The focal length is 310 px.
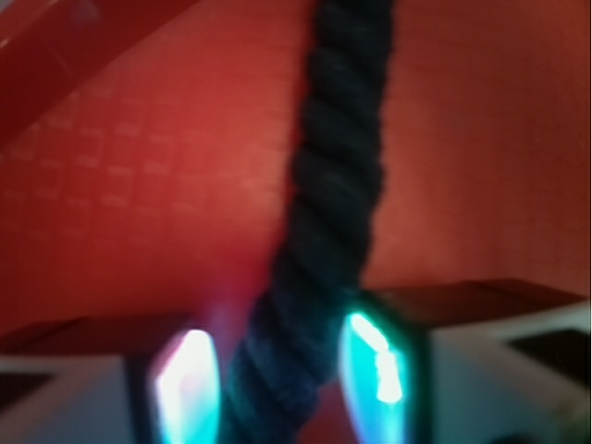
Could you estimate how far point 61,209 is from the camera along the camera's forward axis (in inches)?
2.63

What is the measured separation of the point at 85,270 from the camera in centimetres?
6.7

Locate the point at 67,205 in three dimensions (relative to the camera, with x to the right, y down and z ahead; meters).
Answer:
(-0.048, -0.005, 0.067)

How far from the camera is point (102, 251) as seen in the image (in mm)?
67

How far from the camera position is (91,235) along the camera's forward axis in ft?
0.221

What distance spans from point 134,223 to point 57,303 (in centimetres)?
2.5

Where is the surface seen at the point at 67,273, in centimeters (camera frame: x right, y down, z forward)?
(-4.8, 1.1, 6.6)

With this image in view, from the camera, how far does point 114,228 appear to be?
0.068 meters

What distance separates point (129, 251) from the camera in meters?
0.068

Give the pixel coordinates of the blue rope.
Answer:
(329,213)

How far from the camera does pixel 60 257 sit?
0.066 meters

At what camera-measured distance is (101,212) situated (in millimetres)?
68
